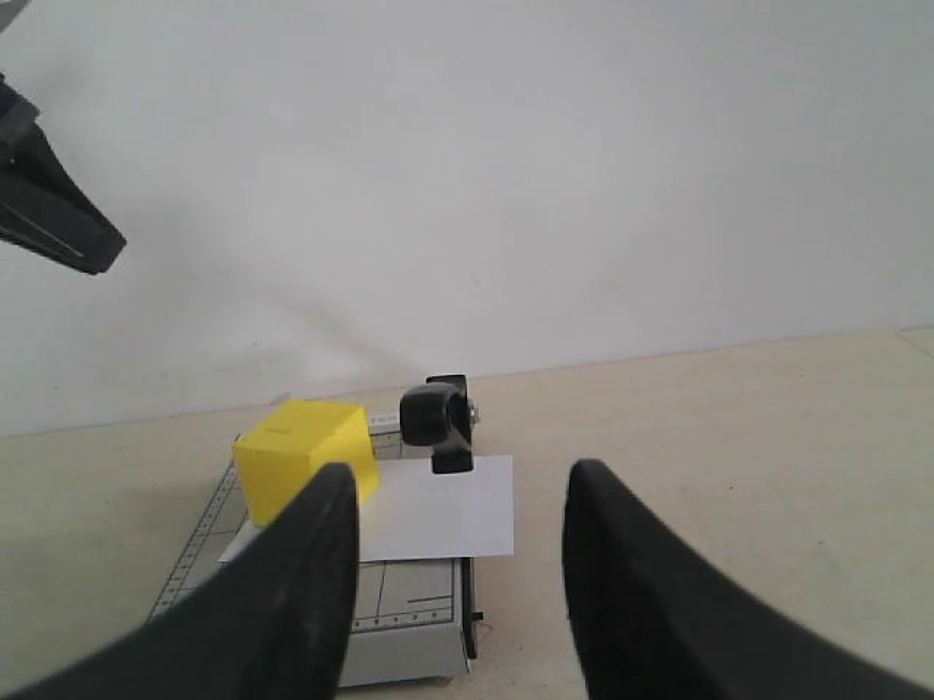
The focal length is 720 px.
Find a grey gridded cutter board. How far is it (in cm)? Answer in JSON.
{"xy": [406, 635], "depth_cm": 36.9}
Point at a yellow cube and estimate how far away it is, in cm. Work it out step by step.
Position in the image: (307, 436)
Edges: (238, 472), (369, 440)
Size in pixels = sqrt((369 - 238)^2 + (472 - 440)^2) = 135 px
Real size ≈ 8.4 cm
Depth = focal length * real size / size in pixels = 720 * 8.4 / 135 = 44.8 cm
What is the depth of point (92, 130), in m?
0.61
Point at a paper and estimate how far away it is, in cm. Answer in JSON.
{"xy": [423, 514], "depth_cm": 45.9}
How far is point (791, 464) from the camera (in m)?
0.52
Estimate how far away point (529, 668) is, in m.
0.38
